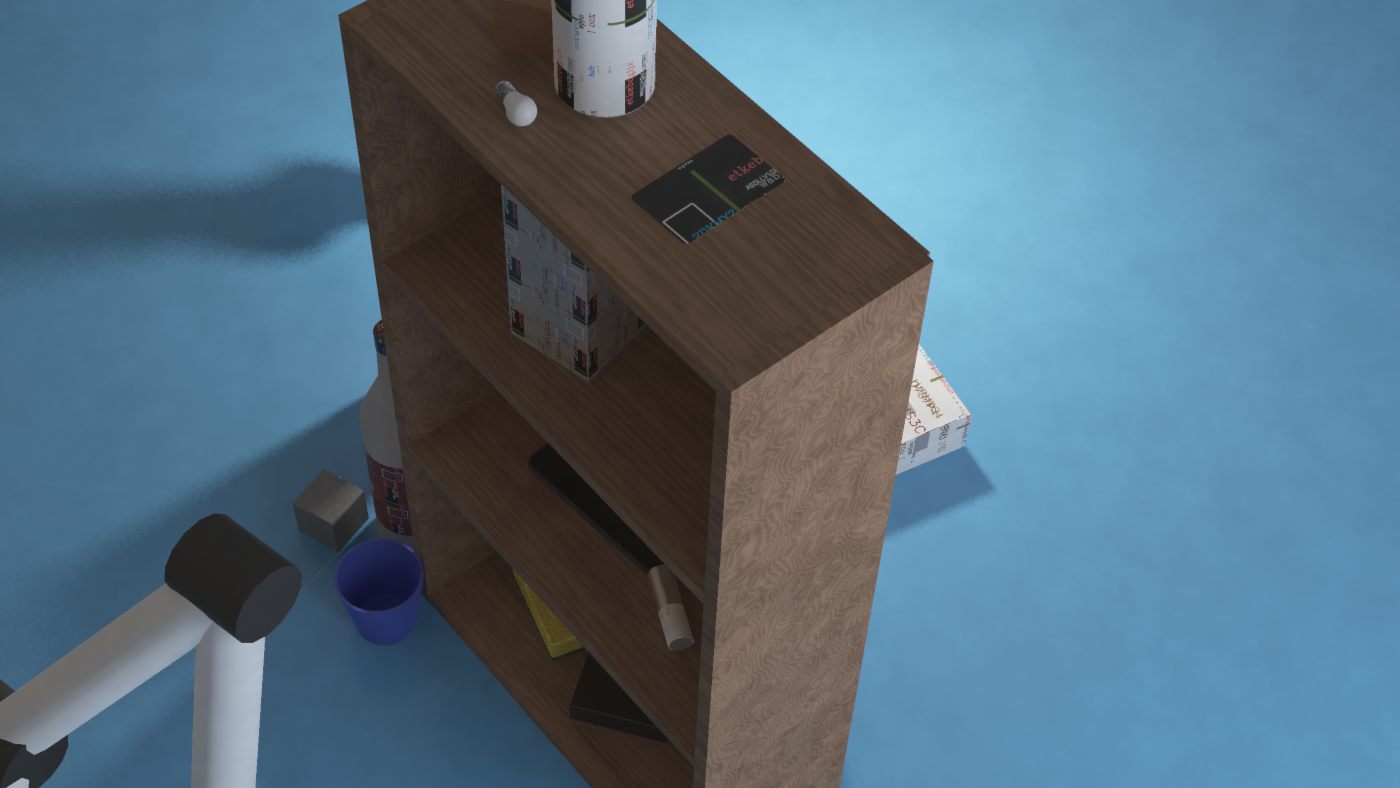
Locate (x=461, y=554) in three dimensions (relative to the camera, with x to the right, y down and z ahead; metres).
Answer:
(-0.224, 0.151, 1.973)

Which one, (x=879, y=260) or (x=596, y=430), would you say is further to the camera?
(x=596, y=430)

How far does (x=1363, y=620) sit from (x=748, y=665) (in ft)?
2.527

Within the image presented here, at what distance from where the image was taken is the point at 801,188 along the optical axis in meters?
1.332

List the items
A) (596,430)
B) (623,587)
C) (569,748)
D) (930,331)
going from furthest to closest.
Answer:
(930,331) → (569,748) → (623,587) → (596,430)

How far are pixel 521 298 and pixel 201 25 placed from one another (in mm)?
1111

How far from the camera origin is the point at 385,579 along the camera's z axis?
6.489 feet

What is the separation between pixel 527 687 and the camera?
192.4 cm

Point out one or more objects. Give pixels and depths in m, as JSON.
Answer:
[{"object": "block", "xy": [331, 510], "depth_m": 1.994}, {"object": "card", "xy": [707, 189], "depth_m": 1.328}]

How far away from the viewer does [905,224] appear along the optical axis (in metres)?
2.304

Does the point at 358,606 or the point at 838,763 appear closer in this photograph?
the point at 838,763

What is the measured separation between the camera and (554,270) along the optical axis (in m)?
1.462

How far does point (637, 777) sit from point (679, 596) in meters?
0.260

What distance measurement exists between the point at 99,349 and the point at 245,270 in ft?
0.574

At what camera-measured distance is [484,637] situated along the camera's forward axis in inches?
76.96

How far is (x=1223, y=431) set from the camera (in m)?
2.143

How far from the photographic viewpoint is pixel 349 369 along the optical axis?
2.159 m

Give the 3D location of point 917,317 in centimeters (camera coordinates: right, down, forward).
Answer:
(13.8, -4.9, 133.5)
